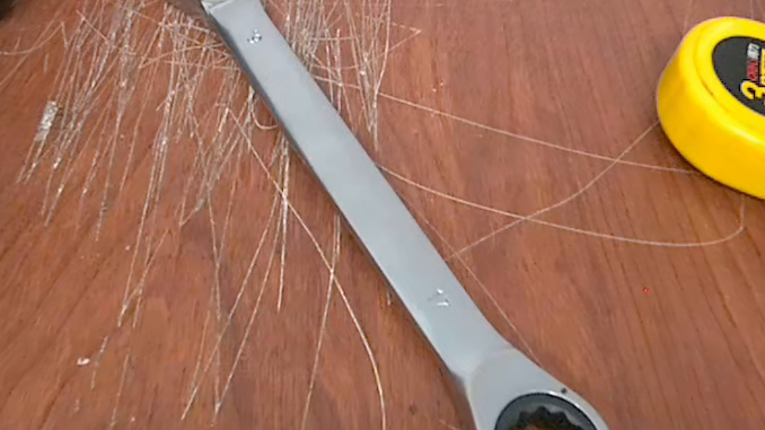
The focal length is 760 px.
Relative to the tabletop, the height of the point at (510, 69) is 0 mm.
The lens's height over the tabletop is 174 mm.
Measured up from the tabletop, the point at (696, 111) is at 20 mm.
